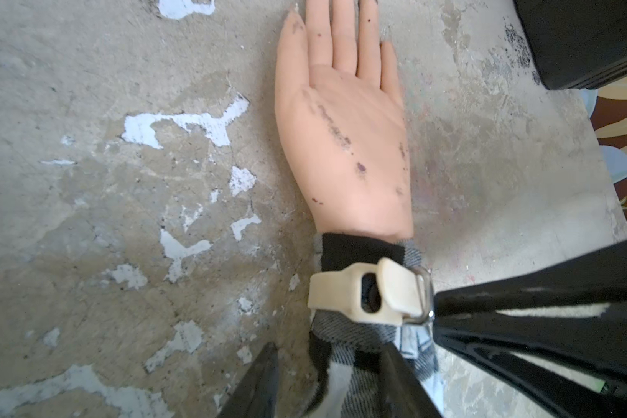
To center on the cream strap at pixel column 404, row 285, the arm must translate right.
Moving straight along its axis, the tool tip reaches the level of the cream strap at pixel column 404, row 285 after 0.016 m.
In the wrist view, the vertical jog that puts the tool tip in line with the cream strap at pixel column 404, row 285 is 0.019 m up.
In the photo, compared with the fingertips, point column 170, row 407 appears lower.
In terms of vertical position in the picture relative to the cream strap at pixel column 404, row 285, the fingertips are further down.
